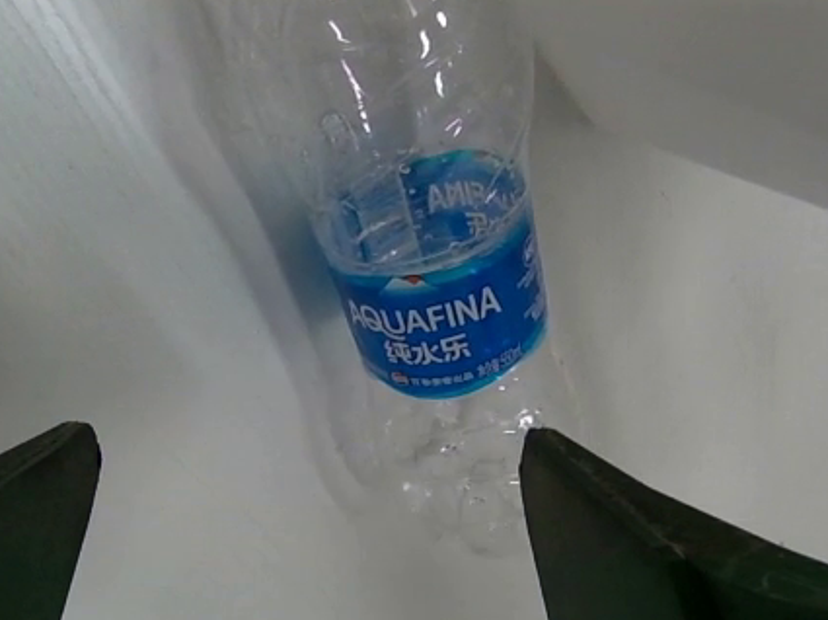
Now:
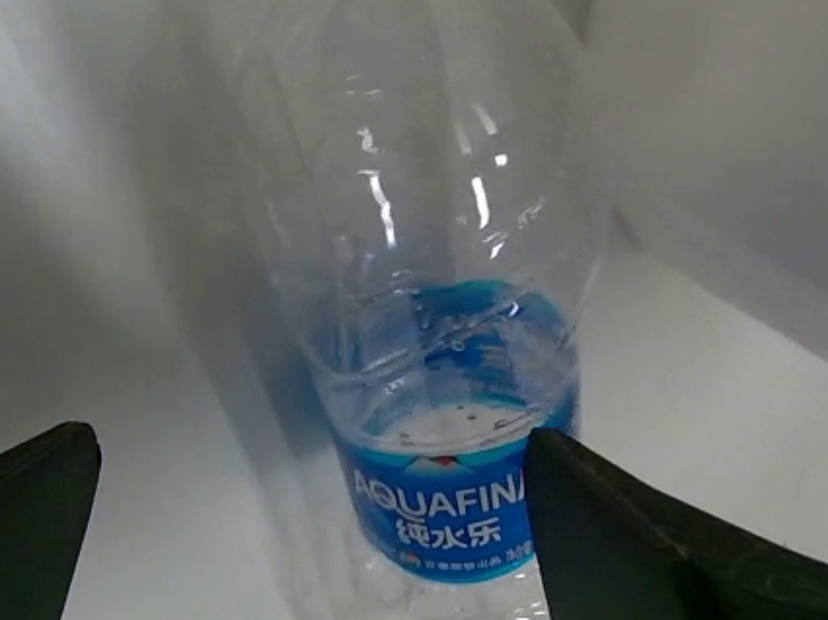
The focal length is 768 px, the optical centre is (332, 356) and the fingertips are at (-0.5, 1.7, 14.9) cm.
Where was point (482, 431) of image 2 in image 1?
[443, 253]
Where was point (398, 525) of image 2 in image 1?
[386, 346]
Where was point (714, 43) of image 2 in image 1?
out of view
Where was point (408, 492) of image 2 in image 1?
[388, 312]
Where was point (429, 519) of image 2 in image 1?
[408, 336]
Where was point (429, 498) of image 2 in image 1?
[406, 315]
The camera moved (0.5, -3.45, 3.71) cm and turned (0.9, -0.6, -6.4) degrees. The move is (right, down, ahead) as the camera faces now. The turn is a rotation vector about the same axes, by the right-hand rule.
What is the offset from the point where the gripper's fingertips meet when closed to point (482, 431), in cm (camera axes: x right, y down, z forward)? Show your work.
Match in image 1: (443, 253)
Lens distortion: small
With the camera's turn undone = (443, 253) rotated by (-0.9, 0.6, 6.4) degrees = (461, 279)
Shift in y = 279 - 431 = -152 px
Pixels from centre = 279 - 356 = -77 px
Depth = (focal length * move down - pixels from centre * move ahead) / shift = (768 * (-3.45) - (-77) * 3.71) / (-152) = (-2649.6 - (-285.67)) / (-152) = -2363.93 / (-152) = 15.6 cm
Right of the camera = (x - centre x) * depth / focal length = (482 - 332) * 15.6 / 768 = 3.0 cm
Down from the camera = (y - centre y) * depth / focal length = (431 - 356) * 15.6 / 768 = 1.5 cm
Offset = (right, down, depth) - fingertips = (3.0, 1.5, 15.6) - (-0.5, 1.7, 14.9) = (3.5, -0.2, 0.7) cm
Between the fingers? maybe
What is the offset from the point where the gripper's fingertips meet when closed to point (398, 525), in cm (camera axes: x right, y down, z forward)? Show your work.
Match in image 1: (386, 346)
Lens distortion: small
With the camera's turn undone = (386, 346) rotated by (-0.9, 0.6, 6.4) degrees = (394, 365)
Shift in y = 365 - 525 = -160 px
Pixels from centre = 365 - 356 = 9 px
Depth = (focal length * move down - pixels from centre * move ahead) / shift = (768 * (-3.45) - 9 * 3.71) / (-160) = (-2649.6 - 33.39) / (-160) = -2682.99 / (-160) = 16.8 cm
Right of the camera = (x - centre x) * depth / focal length = (398 - 332) * 16.8 / 768 = 1.4 cm
Down from the camera = (y - centre y) * depth / focal length = (525 - 356) * 16.8 / 768 = 3.7 cm
Offset = (right, down, depth) - fingertips = (1.4, 3.7, 16.8) - (-0.5, 1.7, 14.9) = (1.9, 2.0, 1.9) cm
Between the fingers? no
